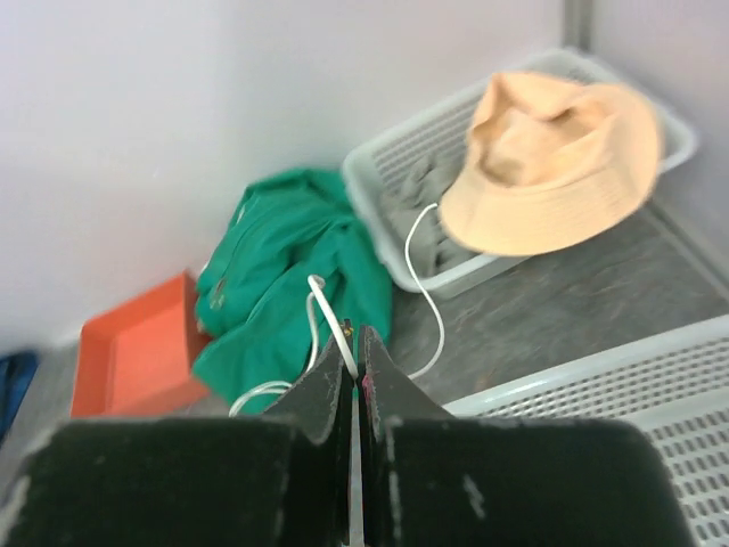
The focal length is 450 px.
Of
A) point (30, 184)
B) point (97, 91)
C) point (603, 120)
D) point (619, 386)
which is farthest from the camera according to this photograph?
point (30, 184)

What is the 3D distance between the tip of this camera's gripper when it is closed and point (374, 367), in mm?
45

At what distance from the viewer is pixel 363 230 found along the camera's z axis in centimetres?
50.3

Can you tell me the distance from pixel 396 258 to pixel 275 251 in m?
0.140

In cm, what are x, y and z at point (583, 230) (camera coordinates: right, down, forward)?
(21.6, -4.3, 43.2)

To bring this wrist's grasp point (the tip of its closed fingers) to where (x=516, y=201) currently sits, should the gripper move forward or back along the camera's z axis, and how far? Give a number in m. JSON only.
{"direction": "forward", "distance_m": 0.293}

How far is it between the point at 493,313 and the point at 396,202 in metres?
0.196

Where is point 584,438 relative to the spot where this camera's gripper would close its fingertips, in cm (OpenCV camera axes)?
(1.8, -0.9, -11.6)

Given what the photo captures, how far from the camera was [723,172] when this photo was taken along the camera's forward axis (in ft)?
1.497

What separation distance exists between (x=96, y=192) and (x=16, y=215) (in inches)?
4.38

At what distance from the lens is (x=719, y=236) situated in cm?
49.5

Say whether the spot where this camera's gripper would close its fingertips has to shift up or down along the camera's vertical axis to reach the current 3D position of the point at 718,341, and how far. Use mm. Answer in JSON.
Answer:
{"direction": "down", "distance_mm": 34}

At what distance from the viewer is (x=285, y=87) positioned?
557 mm

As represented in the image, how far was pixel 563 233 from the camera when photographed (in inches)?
17.04

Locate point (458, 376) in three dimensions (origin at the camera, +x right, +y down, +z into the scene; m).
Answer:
(0.111, 0.117, 0.512)

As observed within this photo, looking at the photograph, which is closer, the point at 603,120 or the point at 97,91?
the point at 603,120

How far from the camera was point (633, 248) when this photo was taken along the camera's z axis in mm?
521

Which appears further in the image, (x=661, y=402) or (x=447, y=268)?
(x=447, y=268)

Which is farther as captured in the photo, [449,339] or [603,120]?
[449,339]

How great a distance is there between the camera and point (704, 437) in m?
0.398

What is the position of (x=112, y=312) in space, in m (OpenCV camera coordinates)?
(-0.394, 0.060, 0.697)

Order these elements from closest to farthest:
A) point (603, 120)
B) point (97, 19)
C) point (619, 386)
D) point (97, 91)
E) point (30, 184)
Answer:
point (619, 386)
point (603, 120)
point (97, 19)
point (97, 91)
point (30, 184)

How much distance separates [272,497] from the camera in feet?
0.102

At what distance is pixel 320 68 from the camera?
0.550 meters

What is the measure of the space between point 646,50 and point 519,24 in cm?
15.7

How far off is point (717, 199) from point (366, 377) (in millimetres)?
554

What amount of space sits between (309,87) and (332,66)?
0.125 feet
